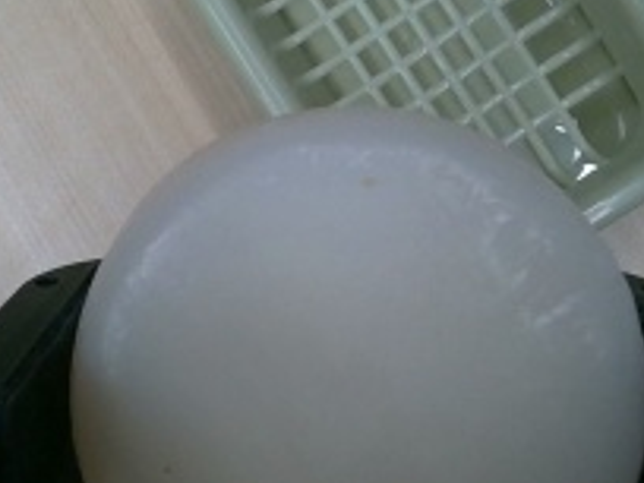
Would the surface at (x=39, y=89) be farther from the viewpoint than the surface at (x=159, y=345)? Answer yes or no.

Yes

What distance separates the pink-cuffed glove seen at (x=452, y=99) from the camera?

Not in the image

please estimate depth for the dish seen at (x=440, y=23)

Approx. 17.2 centimetres

